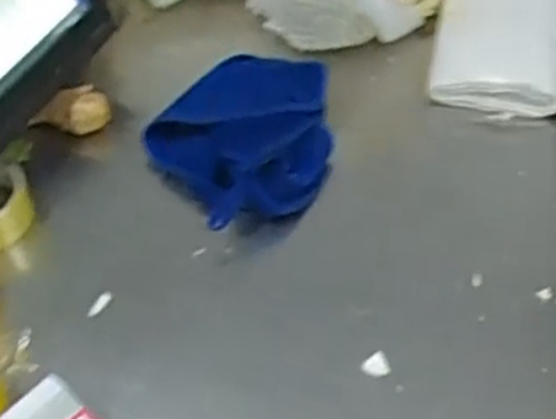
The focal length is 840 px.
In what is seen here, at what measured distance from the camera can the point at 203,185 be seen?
30.24 inches

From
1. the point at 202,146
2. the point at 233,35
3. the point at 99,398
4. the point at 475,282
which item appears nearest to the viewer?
the point at 99,398

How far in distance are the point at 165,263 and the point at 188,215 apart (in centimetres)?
5.7

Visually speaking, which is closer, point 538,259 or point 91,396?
point 91,396

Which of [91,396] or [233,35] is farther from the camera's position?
[233,35]

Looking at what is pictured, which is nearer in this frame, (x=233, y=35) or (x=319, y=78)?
(x=319, y=78)

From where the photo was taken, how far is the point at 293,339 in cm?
68.8

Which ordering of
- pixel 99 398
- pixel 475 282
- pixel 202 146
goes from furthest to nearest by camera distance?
pixel 202 146
pixel 475 282
pixel 99 398

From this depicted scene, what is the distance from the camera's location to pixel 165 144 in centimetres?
81.3

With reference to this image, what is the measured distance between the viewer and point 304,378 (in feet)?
2.176

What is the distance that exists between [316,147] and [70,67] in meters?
0.265

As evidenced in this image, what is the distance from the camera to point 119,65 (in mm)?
898

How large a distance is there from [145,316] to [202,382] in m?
0.085

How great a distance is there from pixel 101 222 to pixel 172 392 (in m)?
0.195

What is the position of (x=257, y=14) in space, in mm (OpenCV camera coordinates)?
(-23, -217, 948)

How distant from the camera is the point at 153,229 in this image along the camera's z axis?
0.772 m

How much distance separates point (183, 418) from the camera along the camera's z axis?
644 mm

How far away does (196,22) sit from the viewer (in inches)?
38.60

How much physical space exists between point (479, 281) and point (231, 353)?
0.221m

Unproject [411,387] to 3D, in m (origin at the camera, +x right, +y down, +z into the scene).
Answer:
(0.106, 0.141, 0.663)

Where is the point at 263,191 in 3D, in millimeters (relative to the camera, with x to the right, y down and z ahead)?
(-13, -16, 752)

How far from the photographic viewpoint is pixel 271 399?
0.649 metres

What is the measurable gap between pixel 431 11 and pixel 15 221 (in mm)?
507
